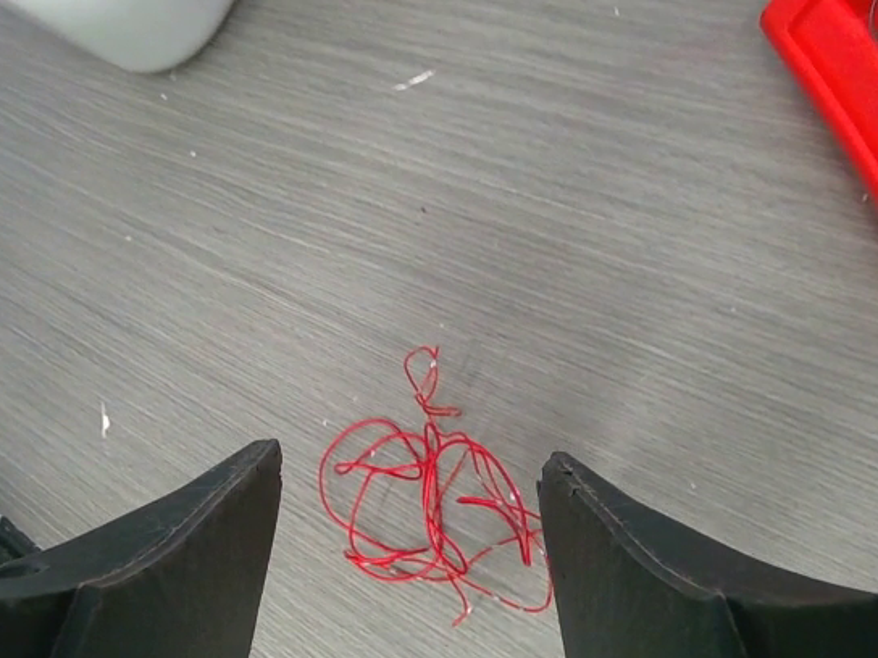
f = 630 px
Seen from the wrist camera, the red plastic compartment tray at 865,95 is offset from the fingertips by 0.175 m to the right.
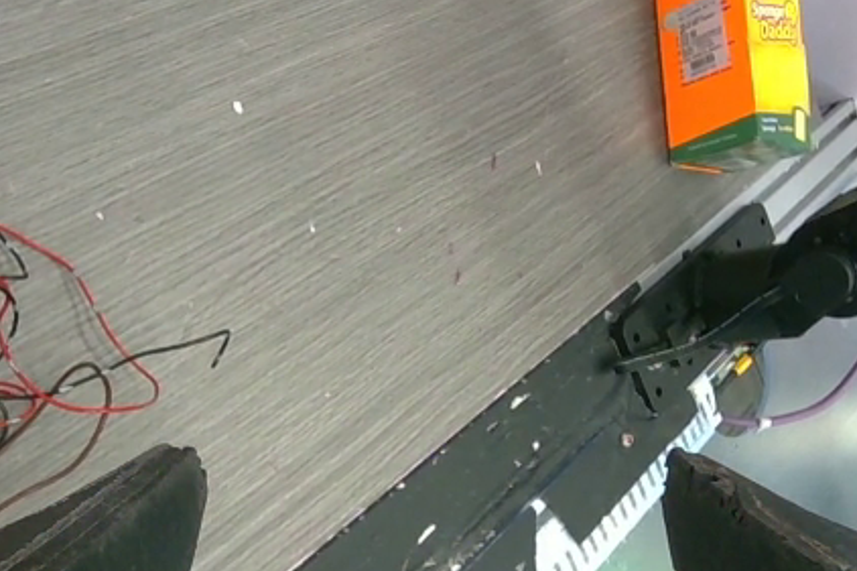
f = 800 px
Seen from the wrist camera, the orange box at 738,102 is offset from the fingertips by 0.190 m to the right.
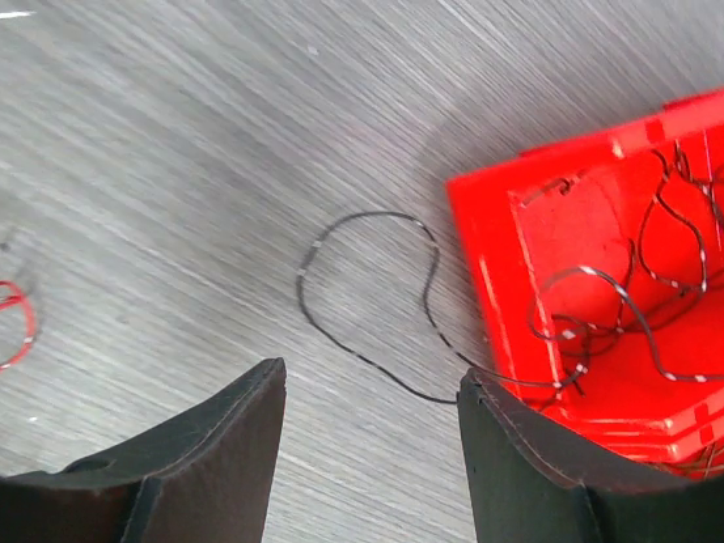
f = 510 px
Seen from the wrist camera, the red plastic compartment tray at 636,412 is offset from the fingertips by 0.109 m to the right.
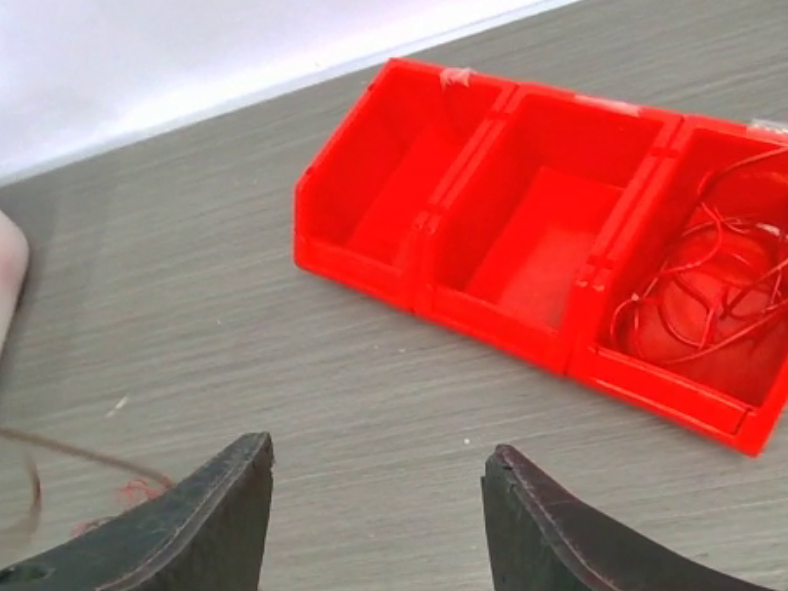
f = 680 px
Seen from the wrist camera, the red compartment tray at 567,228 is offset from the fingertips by 0.137 m to the right.
